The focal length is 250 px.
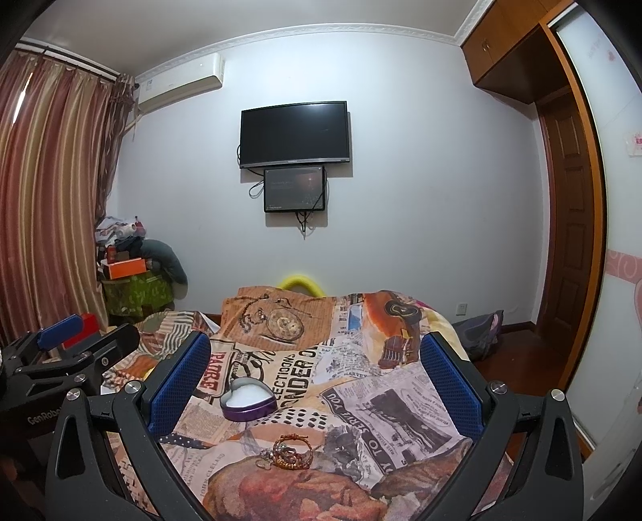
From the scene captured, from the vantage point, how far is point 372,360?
57.0 centimetres

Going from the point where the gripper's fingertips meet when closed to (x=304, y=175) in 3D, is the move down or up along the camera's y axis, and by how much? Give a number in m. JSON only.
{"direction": "up", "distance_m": 0.598}

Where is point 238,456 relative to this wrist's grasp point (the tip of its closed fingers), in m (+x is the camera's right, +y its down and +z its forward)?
(-0.100, 0.216, 0.115)

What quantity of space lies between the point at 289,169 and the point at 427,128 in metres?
1.008

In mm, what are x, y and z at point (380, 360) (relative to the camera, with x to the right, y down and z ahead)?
(171, 240, 578)

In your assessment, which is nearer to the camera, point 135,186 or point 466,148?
point 466,148

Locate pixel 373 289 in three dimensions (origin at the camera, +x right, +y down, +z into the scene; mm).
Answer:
(412, 168, 1656)

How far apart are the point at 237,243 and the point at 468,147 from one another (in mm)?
1821

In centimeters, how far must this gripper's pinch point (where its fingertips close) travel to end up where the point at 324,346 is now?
51.5

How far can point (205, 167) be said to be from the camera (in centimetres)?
161.0

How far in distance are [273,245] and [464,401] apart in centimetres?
164.2

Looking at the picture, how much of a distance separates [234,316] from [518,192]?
2101 mm

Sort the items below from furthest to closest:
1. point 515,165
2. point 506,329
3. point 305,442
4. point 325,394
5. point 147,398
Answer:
point 506,329 > point 515,165 > point 325,394 > point 305,442 > point 147,398

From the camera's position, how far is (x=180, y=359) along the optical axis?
0.277 ft

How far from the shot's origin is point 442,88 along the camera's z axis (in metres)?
1.312

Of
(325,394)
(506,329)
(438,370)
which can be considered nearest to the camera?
(438,370)

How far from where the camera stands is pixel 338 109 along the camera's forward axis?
54.56 inches

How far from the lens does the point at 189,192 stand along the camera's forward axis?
1.654m

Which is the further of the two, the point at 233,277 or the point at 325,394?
the point at 233,277

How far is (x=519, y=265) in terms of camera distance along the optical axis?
1.488 m

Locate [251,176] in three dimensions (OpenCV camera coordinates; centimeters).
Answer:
(-42.3, -60.9, 159.5)

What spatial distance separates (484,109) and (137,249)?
2775mm

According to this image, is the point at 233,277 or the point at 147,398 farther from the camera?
the point at 233,277

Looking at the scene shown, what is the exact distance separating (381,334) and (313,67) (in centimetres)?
179.8

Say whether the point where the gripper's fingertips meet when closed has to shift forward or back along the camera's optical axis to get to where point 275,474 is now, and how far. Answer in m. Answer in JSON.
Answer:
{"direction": "forward", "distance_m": 0.086}

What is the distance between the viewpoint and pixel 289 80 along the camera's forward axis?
142.8 cm

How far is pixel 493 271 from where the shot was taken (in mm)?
1529
